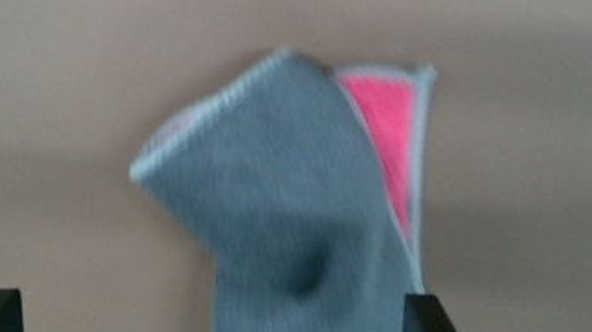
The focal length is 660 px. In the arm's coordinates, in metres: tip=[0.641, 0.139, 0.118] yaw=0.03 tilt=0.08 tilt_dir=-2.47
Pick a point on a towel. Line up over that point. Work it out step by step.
Towel: at (301, 255)
Where the gripper would land: (248, 184)
Offset right in the image ≈ 0.020 m
Offset up in the image ≈ -0.031 m
Image right, in the arm's axes = (cos(yaw), sin(yaw)) = (cos(0.03), sin(0.03)) = (1.000, 0.030)
Image up, in the arm's axes = (-sin(yaw), cos(yaw)) = (-0.030, 1.000)
Move = offset right · image right + offset up · image up = 0.020 · (1.000, 0.030) + (-0.031) · (-0.030, 1.000) = (0.021, -0.030) m
Target = tip + move = (0.641, 0.139) + (0.021, -0.030) = (0.662, 0.109) m
Length of the move = √(0.021² + (-0.030)²) = 0.037 m
Already lined up (within 0.02 m)? 0.037 ≥ 0.02, so no
